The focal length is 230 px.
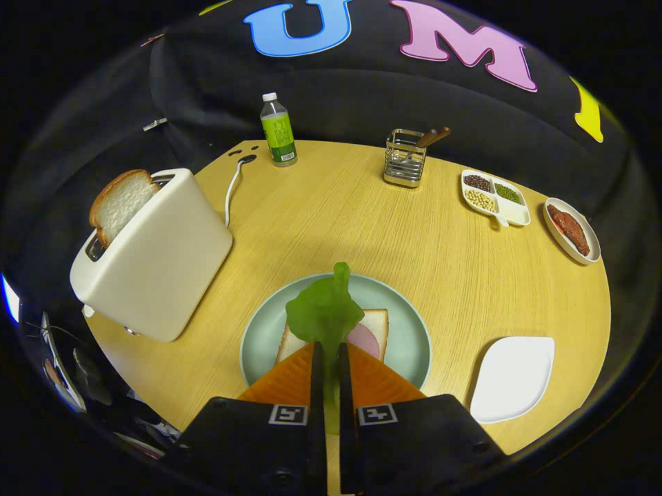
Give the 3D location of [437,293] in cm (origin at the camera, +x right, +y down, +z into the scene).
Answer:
(14.2, 6.9, 27.2)

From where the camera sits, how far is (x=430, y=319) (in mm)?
250

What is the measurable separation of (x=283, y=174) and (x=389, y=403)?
0.525 metres

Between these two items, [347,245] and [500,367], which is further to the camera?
[347,245]

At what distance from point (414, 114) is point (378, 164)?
8.08 inches

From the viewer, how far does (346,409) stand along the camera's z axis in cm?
7.0

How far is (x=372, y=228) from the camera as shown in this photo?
360 mm

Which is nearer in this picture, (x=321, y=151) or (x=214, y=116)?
(x=321, y=151)

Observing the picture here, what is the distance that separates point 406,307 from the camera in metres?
0.239

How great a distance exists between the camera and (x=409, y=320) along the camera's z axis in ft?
0.768

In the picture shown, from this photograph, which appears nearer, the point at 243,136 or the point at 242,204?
the point at 242,204

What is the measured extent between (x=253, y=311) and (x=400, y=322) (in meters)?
0.188

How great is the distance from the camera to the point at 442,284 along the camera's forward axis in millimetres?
281

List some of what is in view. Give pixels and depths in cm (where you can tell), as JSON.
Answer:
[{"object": "wooden-handled utensil", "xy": [431, 139], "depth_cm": 29.5}, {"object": "cream toaster", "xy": [158, 258], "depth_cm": 19.8}, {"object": "pale green plate", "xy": [410, 331], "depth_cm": 23.0}, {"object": "white tray", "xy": [514, 375]}, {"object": "leafy greens", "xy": [325, 310], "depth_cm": 16.4}, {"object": "green-labelled bottle", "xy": [278, 131], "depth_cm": 42.9}]

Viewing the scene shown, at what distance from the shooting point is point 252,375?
0.196 meters

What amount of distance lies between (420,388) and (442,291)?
0.152 metres

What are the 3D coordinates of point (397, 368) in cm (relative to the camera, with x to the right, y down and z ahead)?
(7.3, 15.0, 20.6)

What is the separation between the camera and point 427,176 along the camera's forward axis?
0.455m
